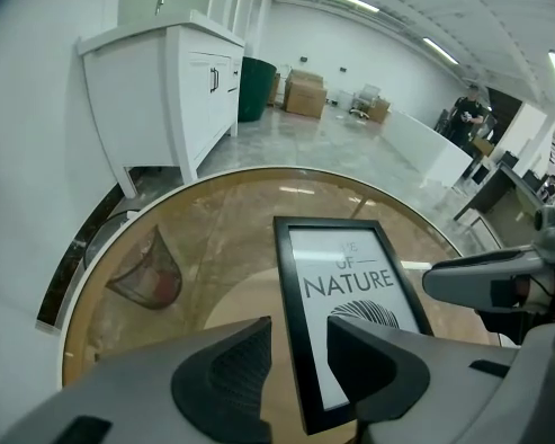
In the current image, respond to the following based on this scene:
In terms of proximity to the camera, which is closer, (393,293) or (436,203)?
(393,293)

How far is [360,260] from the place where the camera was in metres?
0.173

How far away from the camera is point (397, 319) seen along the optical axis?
0.126m

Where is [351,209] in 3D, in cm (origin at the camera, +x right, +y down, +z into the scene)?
(14.3, -2.7, 30.7)

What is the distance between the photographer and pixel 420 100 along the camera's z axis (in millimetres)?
3690

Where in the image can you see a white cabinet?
(161, 88)

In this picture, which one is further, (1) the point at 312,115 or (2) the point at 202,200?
(1) the point at 312,115

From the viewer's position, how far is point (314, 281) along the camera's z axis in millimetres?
152

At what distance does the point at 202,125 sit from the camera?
2.462ft

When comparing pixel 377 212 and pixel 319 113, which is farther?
pixel 319 113

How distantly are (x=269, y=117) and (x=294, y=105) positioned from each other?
0.676 meters

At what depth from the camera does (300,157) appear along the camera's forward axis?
1.373 m

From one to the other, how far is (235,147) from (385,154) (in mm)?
1915

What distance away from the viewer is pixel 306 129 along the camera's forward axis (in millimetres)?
1987

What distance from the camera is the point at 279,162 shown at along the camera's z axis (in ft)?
4.094

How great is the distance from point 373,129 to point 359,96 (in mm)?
1522

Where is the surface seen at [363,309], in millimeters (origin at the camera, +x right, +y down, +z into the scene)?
(80, 82, 134)

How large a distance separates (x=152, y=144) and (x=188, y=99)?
0.827 ft
